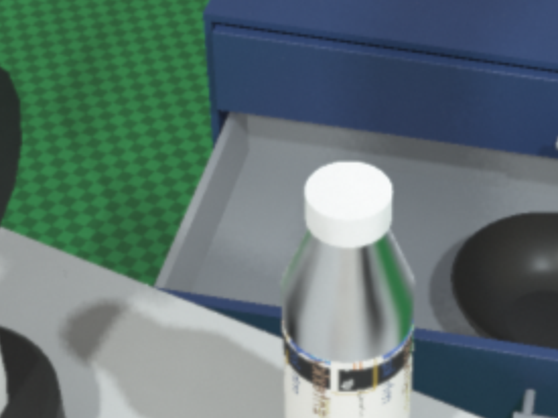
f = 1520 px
Along the viewing direction, how far away is the bottle at (347, 343) (centimetres)?
Answer:
54
Is the camera more than 70 centimeters away from the surface at (244, 45)? Reply YES or NO.
Answer:
YES
Check whether the distance from the camera to the surface at (441, 343) is below 200 centimeters. Reply YES or NO.
Answer:
YES
